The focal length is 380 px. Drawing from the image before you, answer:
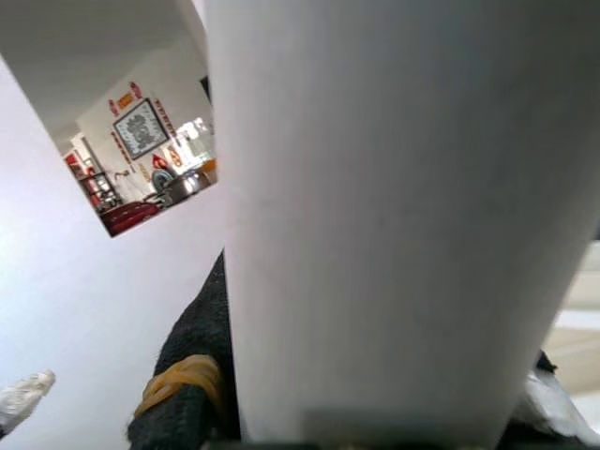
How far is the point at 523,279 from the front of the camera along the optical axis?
55 millimetres

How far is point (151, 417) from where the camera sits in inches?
2.34

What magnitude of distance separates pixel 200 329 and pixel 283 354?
1.9 cm

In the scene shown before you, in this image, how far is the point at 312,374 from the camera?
0.201 feet

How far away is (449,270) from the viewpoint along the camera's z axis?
5.4 cm

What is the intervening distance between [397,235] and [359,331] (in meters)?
0.02

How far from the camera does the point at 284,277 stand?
56 mm

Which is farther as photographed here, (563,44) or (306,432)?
(306,432)

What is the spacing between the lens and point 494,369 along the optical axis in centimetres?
6.5

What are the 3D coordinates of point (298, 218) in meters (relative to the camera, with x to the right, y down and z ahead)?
(0.000, -0.001, 0.053)

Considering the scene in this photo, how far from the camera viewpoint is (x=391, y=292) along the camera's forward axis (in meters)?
0.06

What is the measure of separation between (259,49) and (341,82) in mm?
12

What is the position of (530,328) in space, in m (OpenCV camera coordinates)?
(0.037, 0.017, 0.062)

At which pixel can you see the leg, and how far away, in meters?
(394, 215), 0.052 meters

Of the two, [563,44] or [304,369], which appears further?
[304,369]

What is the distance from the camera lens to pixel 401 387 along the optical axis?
6.3cm
